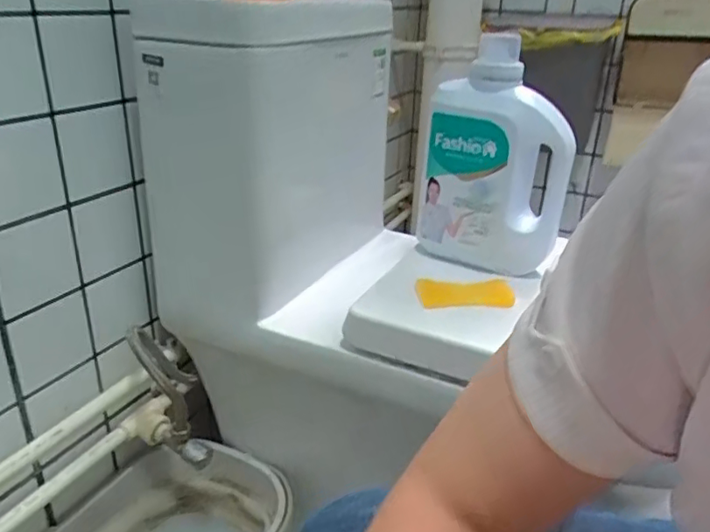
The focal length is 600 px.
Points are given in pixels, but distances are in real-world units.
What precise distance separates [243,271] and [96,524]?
0.570 meters

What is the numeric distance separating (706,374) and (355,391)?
51.3 cm

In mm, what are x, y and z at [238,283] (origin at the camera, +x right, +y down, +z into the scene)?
(-239, 35, 1223)

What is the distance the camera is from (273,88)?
742 millimetres

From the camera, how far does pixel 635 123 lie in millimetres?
1227

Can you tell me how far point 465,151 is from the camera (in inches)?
27.02

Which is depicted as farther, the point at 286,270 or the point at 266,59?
the point at 286,270

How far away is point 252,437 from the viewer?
811mm

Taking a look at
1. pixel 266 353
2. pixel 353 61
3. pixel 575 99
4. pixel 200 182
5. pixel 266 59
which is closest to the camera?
pixel 266 59

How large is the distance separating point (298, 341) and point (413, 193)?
2.819 feet

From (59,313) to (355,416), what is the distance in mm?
360

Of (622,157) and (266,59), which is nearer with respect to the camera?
(266,59)

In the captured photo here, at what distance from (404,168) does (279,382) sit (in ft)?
2.980

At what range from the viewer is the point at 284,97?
0.783 meters

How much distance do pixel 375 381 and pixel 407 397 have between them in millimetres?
40

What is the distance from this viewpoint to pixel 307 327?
711 mm

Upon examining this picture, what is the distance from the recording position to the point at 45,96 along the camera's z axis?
2.037 feet

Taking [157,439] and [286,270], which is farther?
[286,270]

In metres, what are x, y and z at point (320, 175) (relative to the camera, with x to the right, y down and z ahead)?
(-0.062, -0.166, 1.090)

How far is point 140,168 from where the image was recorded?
2.791 feet

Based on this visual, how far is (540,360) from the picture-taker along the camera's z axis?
10.19 inches

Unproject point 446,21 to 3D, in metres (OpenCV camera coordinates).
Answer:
(0.196, -0.527, 1.284)

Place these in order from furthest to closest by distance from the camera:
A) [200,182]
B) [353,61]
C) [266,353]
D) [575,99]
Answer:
[575,99]
[200,182]
[353,61]
[266,353]
